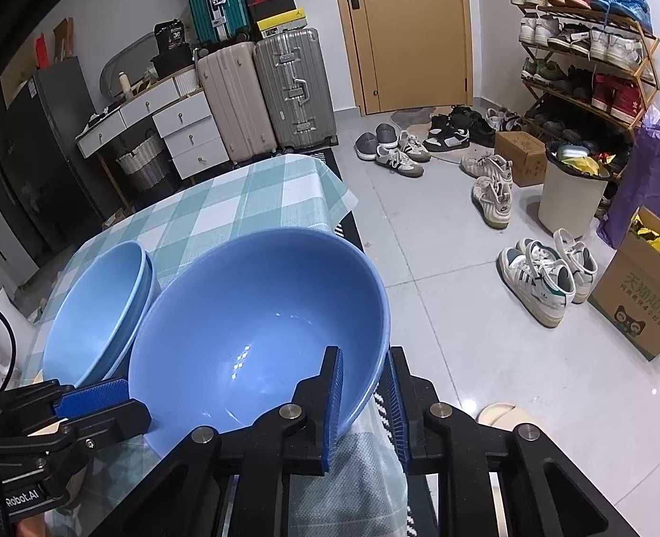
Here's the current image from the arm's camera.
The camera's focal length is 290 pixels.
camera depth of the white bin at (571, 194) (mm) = 752
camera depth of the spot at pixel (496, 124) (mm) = 1482
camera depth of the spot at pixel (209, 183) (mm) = 592
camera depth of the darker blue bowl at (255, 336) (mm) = 221
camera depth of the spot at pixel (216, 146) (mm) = 1731
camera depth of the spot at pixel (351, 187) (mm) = 1414
